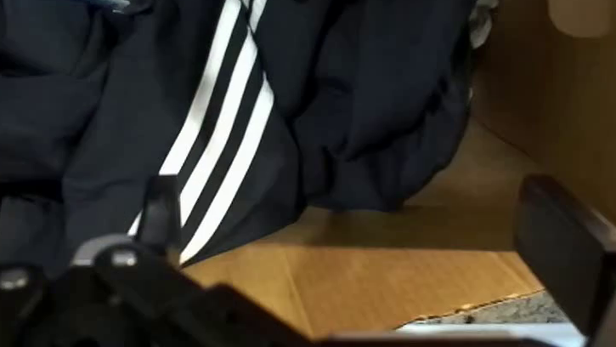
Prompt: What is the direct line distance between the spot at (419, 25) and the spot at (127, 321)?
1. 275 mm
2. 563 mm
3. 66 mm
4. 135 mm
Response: 1

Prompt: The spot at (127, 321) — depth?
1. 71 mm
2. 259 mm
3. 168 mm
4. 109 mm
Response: 4

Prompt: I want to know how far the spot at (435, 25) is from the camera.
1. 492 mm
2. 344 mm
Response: 2

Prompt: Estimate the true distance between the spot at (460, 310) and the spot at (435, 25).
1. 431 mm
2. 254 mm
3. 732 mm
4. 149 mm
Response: 4

